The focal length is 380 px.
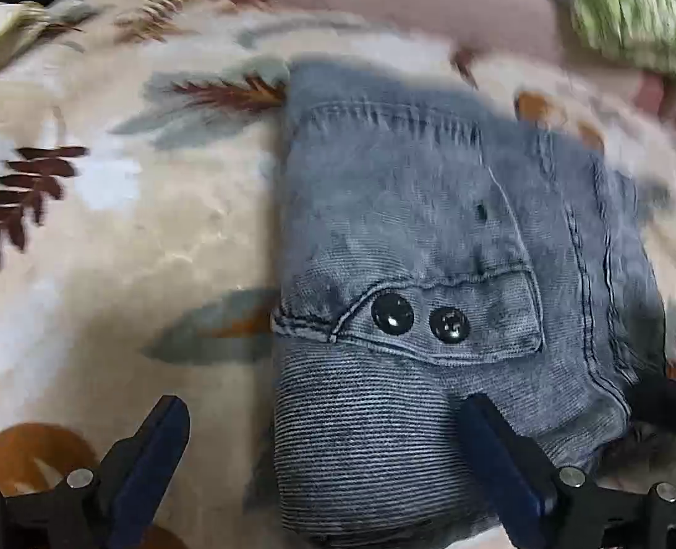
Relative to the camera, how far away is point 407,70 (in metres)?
0.32

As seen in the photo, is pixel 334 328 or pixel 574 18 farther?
pixel 574 18

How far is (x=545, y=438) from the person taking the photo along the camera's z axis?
0.357ft

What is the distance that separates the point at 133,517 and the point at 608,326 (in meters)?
0.19

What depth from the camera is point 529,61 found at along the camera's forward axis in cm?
44.8

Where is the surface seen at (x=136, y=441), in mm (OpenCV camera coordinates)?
(-50, 41, 78)

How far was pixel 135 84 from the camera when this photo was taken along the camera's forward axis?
239 millimetres

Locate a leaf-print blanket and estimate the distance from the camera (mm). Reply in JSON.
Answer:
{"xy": [31, 269], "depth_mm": 139}

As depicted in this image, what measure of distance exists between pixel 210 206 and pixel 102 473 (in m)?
0.14

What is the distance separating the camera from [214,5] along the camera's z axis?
38.1 centimetres

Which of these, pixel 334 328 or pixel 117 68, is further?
pixel 117 68

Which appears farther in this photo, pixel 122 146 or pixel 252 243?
pixel 122 146

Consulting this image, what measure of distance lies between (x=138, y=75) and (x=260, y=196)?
0.19m

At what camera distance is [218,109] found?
22.8 centimetres

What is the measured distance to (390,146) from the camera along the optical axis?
163 millimetres

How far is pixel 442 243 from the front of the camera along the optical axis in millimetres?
140

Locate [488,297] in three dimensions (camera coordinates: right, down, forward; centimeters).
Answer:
(5.6, 0.8, 13.3)

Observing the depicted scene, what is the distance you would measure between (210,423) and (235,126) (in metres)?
0.17
